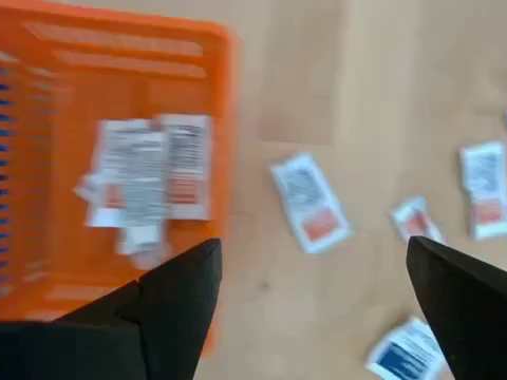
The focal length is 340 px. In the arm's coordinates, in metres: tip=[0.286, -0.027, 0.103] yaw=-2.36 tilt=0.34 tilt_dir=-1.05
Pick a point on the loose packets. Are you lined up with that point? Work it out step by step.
Loose packets: pixel (308, 201)
Spot straight below the gripper: (280, 216)
Gap right in the image ~ 0.018 m
Gap up in the image ~ 0.009 m
Image right, in the arm's axes = (cos(yaw), sin(yaw)) = (cos(-2.36), sin(-2.36)) = (-0.710, -0.704)
Image up, in the arm's axes = (-sin(yaw), cos(yaw)) = (0.704, -0.710)
Move = gap right * image right + gap up * image up = 0.018 * (-0.710, -0.704) + 0.009 * (0.704, -0.710) = (-0.006, -0.019) m
New position = tip + move = (0.286, -0.027) + (-0.006, -0.019) = (0.280, -0.046) m
Length of the move = sqrt((-0.006)**2 + (-0.019)**2) = 0.01992 m
Lined up (within 0.02 m)? 0.01992 < 0.02, so yes
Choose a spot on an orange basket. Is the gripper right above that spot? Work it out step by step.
Orange basket: pixel (47, 86)
Spot straight below the gripper: (280, 216)
Gap right in the image ~ -0.133 m
Gap up in the image ~ 0.074 m
Image right, in the arm's axes = (cos(yaw), sin(yaw)) = (cos(-2.36), sin(-2.36)) = (-0.710, -0.704)
Image up, in the arm's axes = (-sin(yaw), cos(yaw)) = (0.704, -0.710)
Move = gap right * image right + gap up * image up = -0.133 * (-0.710, -0.704) + 0.074 * (0.704, -0.710) = (0.147, 0.041) m
New position = tip + move = (0.286, -0.027) + (0.147, 0.041) = (0.433, 0.014) m
Length of the move = sqrt(0.147**2 + 0.041**2) = 0.153 m
Lined up (within 0.02 m)? 0.153 >= 0.02, so no
